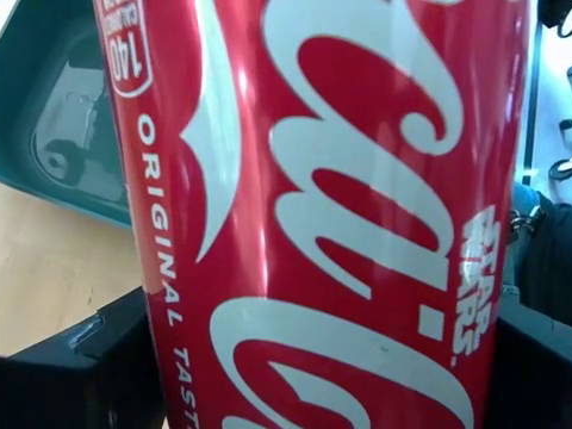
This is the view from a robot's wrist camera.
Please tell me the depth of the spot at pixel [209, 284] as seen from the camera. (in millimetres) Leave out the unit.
58
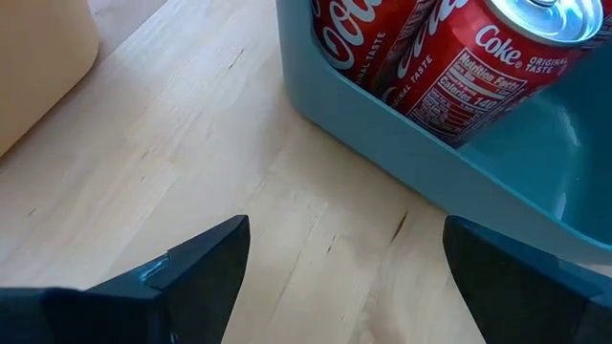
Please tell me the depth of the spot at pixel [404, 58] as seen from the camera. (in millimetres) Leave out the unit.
167
